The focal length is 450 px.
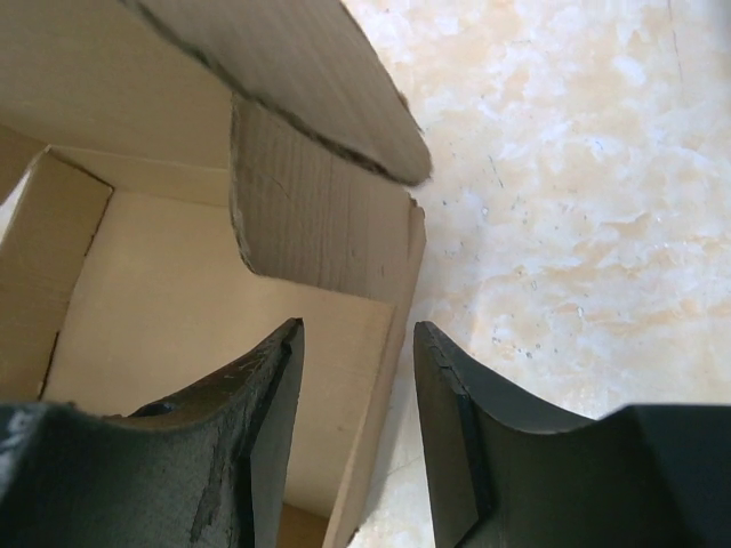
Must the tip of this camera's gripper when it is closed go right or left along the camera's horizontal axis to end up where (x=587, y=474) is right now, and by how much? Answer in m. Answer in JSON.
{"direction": "right", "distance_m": 0.025}

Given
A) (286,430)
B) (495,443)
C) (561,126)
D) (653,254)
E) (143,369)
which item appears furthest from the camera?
(143,369)

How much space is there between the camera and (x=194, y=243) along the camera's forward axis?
32.7 cm

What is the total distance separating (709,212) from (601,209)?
0.06 meters

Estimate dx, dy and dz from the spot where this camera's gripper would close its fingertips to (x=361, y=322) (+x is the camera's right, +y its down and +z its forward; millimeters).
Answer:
(1, 9, 138)

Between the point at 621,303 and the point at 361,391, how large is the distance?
6.38 inches

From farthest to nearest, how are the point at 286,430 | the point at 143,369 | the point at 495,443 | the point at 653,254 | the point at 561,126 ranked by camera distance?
the point at 143,369 > the point at 561,126 > the point at 653,254 > the point at 286,430 > the point at 495,443

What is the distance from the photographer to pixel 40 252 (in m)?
0.31

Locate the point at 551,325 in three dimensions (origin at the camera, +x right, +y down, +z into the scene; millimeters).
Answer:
(109, 29, 263)

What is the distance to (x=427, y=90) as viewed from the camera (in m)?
0.32

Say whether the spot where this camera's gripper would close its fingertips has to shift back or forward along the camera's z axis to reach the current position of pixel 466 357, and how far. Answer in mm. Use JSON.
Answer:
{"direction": "back", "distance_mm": 37}

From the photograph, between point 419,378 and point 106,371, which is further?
point 106,371

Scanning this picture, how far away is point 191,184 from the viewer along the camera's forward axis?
29.6 centimetres

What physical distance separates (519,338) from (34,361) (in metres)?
0.33

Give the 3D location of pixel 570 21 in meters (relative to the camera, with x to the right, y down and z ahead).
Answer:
(0.142, -0.177, 0.306)

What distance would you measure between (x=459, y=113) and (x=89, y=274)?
0.984 ft

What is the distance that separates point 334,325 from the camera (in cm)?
29.0

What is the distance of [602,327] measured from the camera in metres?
0.26

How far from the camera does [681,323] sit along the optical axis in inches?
9.78

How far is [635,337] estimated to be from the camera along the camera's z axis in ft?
0.83

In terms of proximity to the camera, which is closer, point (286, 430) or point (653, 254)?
point (286, 430)

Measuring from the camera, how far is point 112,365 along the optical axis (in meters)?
0.32

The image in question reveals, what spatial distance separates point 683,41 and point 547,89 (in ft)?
0.29

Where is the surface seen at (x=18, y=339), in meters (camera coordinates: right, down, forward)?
(-0.237, 0.042, 0.303)

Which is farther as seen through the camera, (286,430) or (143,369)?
(143,369)

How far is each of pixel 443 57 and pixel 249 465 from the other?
1.043 ft

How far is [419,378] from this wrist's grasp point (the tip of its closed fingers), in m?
0.03
